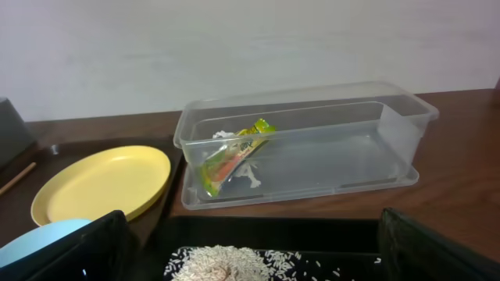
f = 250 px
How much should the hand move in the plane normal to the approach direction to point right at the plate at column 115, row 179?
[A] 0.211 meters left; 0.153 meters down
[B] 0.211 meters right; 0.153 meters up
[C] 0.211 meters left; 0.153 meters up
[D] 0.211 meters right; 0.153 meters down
A
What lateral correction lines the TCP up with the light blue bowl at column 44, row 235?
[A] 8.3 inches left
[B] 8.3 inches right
A
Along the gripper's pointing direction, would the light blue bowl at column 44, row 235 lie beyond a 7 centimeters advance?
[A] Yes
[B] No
A
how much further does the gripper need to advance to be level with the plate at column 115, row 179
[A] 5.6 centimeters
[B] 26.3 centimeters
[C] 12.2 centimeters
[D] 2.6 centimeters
B
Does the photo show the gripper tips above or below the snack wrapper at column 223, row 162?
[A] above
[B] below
B
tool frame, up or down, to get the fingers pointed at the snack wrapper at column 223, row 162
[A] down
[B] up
A
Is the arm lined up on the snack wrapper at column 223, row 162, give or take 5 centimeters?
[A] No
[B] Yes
A
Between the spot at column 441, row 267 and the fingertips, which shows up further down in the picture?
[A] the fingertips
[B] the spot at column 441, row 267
B
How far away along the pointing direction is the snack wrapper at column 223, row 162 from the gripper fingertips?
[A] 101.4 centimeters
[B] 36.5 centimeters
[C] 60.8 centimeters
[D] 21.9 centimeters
D
